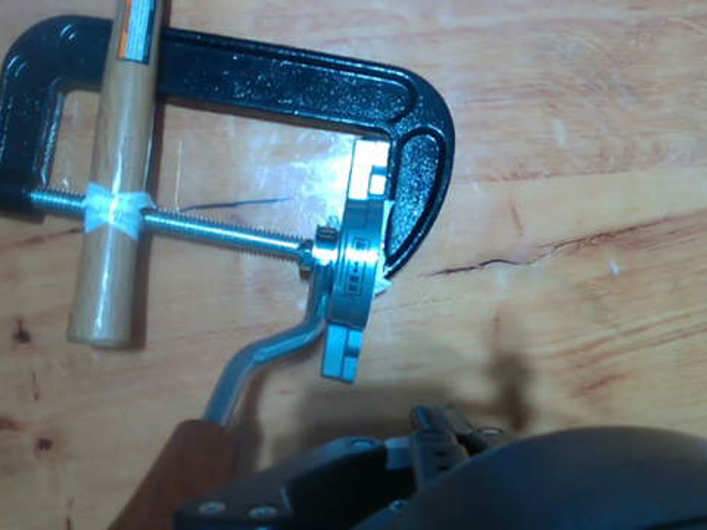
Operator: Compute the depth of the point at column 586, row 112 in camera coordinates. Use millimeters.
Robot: around 445 millimetres
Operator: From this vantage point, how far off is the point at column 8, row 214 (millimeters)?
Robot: around 435 millimetres
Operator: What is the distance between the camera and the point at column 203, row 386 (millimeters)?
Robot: around 437 millimetres
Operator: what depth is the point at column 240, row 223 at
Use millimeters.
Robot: around 440 millimetres
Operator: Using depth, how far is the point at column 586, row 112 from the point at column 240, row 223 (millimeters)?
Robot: around 238 millimetres
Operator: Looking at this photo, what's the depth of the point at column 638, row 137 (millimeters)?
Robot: around 445 millimetres
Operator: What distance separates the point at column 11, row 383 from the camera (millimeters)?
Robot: around 433 millimetres
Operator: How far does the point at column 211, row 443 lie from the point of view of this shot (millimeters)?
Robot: around 253 millimetres
